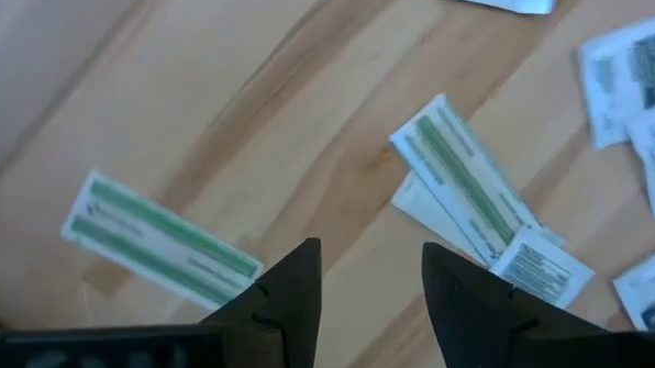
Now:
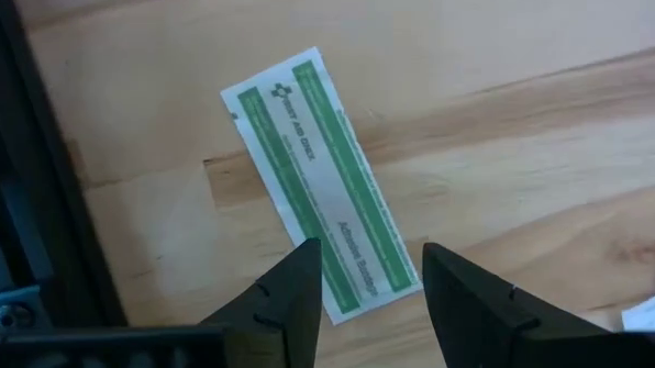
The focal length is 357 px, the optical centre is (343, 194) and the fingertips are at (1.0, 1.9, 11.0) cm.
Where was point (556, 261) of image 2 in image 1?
[334, 195]
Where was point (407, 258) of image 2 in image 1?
[242, 254]
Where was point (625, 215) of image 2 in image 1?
[355, 139]
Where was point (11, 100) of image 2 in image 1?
out of view
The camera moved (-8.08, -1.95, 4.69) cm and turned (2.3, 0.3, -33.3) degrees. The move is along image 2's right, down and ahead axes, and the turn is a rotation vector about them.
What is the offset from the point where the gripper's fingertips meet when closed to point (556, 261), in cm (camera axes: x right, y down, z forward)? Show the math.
Same point in image 1: (334, 195)
Lens distortion: small
Without the rotation = (334, 195) rotated by (-2.3, -0.3, 33.3) degrees = (329, 203)
Parallax in x = 329 - 556 = -227 px
Pixels from centre = 329 - 343 = -14 px
Depth = (focal length * move right - pixels from centre * move ahead) / parallax = (357 * (-8.08) - (-14) * 4.69) / (-227) = (-2884.56 - (-65.66)) / (-227) = -2818.9 / (-227) = 12.4 cm
Right of the camera = (x - centre x) * depth / focal length = (556 - 343) * 12.4 / 357 = 7.4 cm
Down from the camera = (y - centre y) * depth / focal length = (261 - 194) * 12.4 / 357 = 2.3 cm
From the fingertips = (right, down, depth) - fingertips = (7.4, 2.3, 12.4) - (1.0, 1.9, 11.0) = (6.4, 0.4, 1.4) cm
Between the fingers? no
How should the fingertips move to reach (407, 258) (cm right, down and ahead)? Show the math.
Same point in image 1: (242, 254)
Lens distortion: small
Without the rotation = (242, 254) rotated by (-2.3, -0.3, 33.3) degrees = (219, 202)
Parallax in x = 219 - 407 = -188 px
Pixels from centre = 219 - 343 = -124 px
Depth = (focal length * move right - pixels from centre * move ahead) / parallax = (357 * (-8.08) - (-124) * 4.69) / (-188) = (-2884.56 - (-581.56)) / (-188) = -2303 / (-188) = 12.2 cm
Right of the camera = (x - centre x) * depth / focal length = (407 - 343) * 12.2 / 357 = 2.2 cm
Down from the camera = (y - centre y) * depth / focal length = (258 - 194) * 12.2 / 357 = 2.2 cm
From the fingertips = (right, down, depth) - fingertips = (2.2, 2.2, 12.2) - (1.0, 1.9, 11.0) = (1.2, 0.3, 1.2) cm
Between the fingers? maybe
